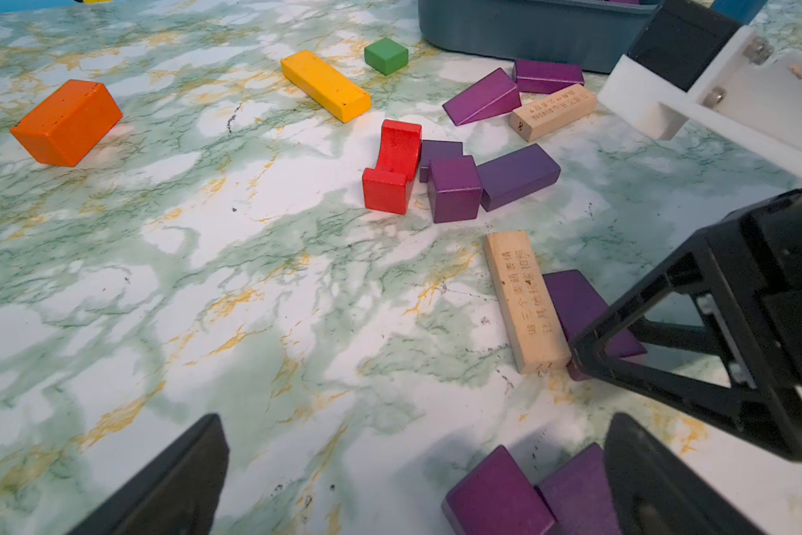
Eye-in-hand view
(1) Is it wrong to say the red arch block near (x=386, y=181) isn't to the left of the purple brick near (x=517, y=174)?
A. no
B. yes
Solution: B
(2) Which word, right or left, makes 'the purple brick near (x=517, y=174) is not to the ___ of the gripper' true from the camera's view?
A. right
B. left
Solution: B
